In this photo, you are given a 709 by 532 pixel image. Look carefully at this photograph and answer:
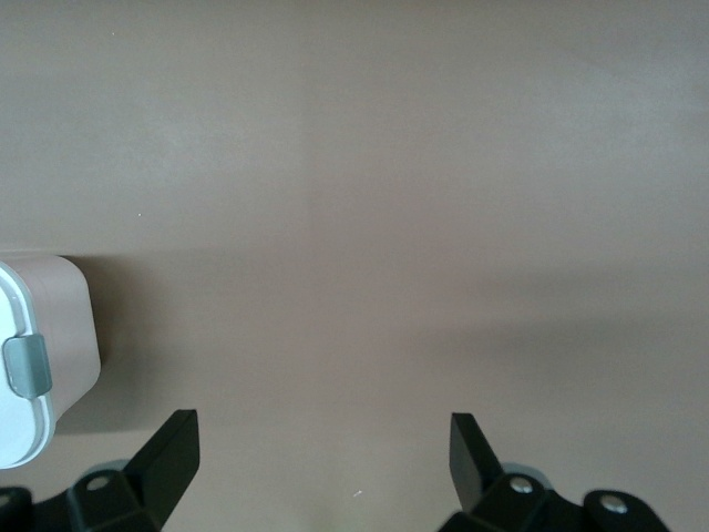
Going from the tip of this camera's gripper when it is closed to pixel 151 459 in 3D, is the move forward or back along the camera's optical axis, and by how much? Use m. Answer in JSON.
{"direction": "back", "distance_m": 0.044}

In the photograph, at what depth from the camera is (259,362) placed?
591 millimetres

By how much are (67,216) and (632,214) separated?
736mm

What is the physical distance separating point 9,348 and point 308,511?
444mm

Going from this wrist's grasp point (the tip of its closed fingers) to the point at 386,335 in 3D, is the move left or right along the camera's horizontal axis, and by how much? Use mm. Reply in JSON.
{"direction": "right", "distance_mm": 50}

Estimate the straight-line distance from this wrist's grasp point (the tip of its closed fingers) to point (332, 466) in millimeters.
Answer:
507

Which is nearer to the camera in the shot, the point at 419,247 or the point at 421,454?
the point at 419,247

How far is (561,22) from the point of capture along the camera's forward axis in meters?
0.51

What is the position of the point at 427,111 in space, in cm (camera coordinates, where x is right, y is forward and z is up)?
(8.6, 53.0, 19.4)

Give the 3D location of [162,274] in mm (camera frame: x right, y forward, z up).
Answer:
(-261, 571, -9)

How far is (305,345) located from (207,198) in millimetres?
232

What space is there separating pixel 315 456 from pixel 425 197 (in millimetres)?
395

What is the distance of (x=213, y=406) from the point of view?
23.78 inches

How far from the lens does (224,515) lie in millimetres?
634

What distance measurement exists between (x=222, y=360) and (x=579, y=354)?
491 mm

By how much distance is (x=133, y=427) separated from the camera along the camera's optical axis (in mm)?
612

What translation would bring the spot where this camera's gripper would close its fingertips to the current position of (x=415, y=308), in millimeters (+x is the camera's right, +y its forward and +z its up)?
(89, 410, 5)

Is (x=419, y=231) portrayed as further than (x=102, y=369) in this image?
No

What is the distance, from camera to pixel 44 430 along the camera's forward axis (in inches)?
17.95

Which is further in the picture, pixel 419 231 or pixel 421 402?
pixel 421 402

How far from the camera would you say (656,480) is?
24.08 inches

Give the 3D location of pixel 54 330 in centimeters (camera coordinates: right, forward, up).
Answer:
(-34.0, 47.7, -7.1)

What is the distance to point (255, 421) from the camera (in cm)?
60.7

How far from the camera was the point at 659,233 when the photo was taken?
0.55 metres

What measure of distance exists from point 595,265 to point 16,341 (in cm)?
67.4
